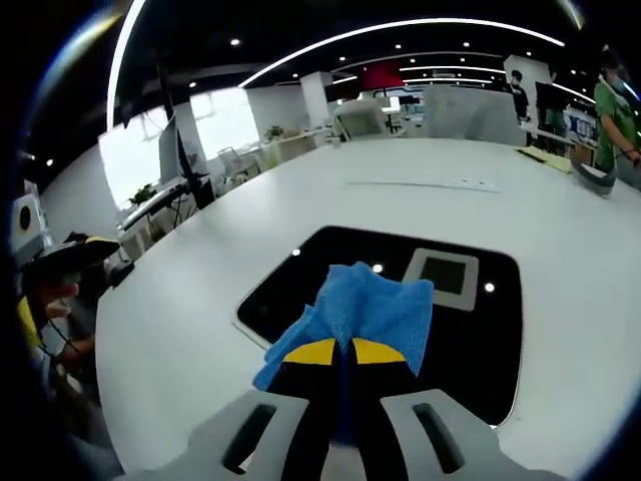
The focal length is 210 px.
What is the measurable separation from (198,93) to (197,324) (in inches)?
213.59

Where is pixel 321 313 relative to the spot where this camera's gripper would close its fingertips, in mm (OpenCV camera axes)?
(-18, -14, -2)

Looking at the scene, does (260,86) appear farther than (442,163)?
Yes

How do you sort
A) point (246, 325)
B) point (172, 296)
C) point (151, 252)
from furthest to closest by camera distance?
point (151, 252), point (172, 296), point (246, 325)

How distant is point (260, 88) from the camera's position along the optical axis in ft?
13.813

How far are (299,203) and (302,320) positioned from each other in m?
0.279

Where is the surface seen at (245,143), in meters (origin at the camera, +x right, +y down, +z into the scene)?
(-2.070, -2.443, 4.344)

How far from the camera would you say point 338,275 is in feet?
0.486

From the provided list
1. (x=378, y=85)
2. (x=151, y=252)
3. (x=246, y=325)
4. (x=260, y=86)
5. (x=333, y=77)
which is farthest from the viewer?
(x=333, y=77)

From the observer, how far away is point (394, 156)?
1.779ft

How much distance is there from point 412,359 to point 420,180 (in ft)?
1.086

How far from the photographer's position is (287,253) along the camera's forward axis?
248mm

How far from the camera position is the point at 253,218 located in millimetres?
371

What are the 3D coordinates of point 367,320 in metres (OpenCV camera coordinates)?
(0.021, 0.044, 0.120)

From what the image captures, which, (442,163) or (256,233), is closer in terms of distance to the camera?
(256,233)

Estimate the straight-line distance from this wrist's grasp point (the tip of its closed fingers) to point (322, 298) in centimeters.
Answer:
2.9

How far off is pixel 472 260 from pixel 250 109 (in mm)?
5708

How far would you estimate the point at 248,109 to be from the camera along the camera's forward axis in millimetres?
4166

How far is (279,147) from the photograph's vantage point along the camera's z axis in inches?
129.34

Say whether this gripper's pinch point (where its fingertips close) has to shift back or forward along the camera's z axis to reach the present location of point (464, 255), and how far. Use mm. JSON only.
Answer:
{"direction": "forward", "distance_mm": 42}

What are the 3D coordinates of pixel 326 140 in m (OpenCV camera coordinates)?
(-0.139, -2.314, 4.259)

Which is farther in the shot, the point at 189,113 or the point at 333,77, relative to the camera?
the point at 333,77

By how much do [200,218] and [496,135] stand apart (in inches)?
45.10

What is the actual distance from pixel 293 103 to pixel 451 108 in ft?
19.114

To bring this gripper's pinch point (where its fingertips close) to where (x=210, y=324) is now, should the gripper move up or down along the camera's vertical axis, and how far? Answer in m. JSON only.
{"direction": "down", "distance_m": 0.022}

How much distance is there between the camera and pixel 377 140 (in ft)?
2.852

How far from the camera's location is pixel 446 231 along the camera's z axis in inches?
8.40
